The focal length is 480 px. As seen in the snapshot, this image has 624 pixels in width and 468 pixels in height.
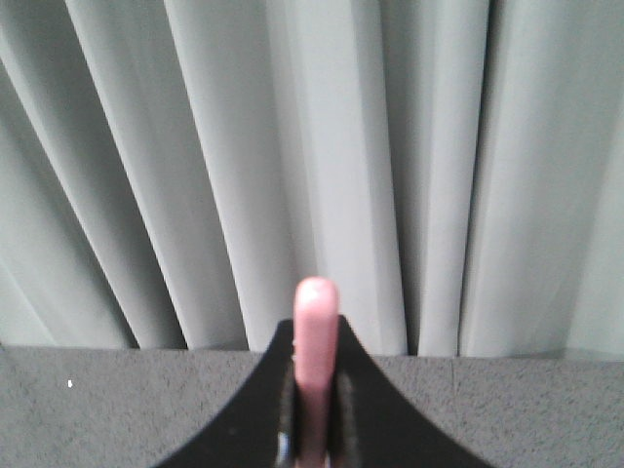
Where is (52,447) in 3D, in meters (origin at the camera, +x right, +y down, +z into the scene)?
(-0.258, 0.225, 0.486)

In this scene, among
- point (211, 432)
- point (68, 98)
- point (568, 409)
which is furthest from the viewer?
point (68, 98)

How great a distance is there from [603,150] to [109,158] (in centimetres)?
47.2

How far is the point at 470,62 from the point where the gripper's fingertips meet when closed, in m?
0.321

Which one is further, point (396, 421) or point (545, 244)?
point (545, 244)

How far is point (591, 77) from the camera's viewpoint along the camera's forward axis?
1.237 feet

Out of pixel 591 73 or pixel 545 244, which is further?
pixel 545 244

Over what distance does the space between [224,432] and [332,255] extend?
0.430 m

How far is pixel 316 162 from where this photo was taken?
1.481 ft

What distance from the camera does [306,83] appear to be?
41.4 centimetres

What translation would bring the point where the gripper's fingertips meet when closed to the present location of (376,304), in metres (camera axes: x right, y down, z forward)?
(0.067, 0.053, 0.380)

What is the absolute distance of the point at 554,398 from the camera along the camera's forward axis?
44.4cm

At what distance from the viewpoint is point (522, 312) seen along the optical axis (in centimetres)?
48.4

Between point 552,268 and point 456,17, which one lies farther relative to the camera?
point 552,268

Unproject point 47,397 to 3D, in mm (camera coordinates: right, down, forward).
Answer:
(-295, 197, 547)

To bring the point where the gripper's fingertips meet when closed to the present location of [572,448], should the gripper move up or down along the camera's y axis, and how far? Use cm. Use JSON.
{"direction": "down", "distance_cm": 15.5}

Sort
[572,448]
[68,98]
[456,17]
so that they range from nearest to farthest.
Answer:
[456,17] < [572,448] < [68,98]

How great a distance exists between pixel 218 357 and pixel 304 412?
49.6 cm

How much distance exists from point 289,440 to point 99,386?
0.558 m

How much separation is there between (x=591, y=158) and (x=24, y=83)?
50.7cm

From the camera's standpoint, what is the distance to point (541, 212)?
43.2 centimetres

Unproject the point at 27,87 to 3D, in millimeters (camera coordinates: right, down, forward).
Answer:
(-255, -123, 439)

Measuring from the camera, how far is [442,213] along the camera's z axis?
1.421ft

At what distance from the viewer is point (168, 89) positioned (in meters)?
0.450

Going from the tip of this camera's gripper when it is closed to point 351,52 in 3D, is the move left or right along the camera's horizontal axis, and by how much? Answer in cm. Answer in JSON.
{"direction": "right", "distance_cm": 3.0}

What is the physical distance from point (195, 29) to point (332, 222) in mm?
212

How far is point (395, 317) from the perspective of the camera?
0.506m
